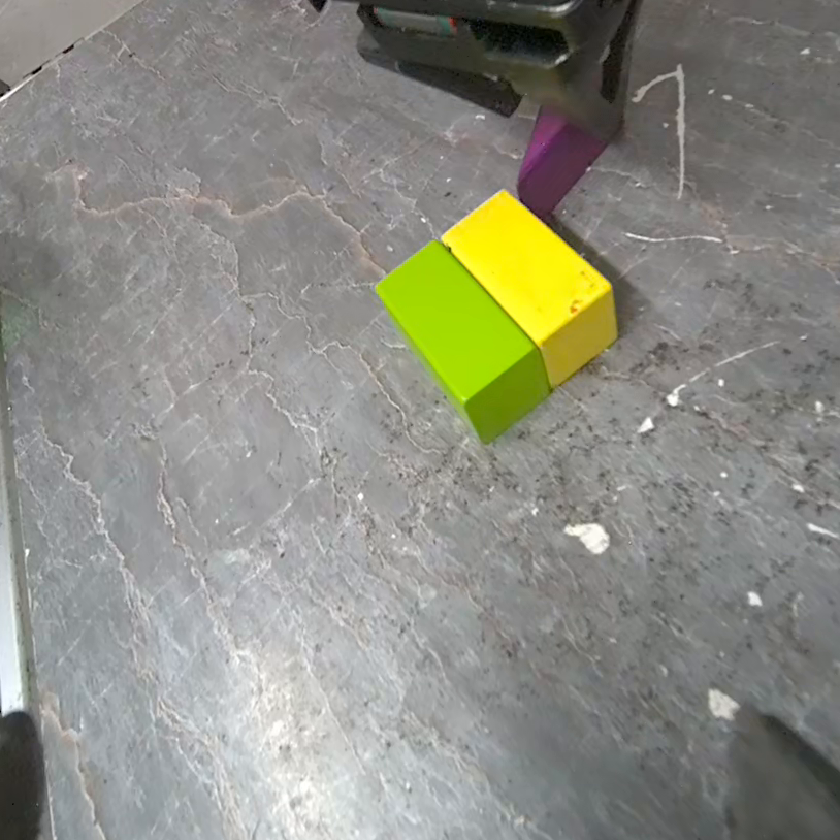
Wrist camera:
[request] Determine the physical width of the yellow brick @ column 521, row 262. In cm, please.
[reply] Roughly 2.9 cm.
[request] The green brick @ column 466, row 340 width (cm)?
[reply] It's about 3.0 cm across.
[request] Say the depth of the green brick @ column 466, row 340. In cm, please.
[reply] Looks like 22.6 cm.
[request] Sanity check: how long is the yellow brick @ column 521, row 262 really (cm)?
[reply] close to 6.4 cm
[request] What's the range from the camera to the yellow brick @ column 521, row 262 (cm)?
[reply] I'd estimate 23.4 cm.
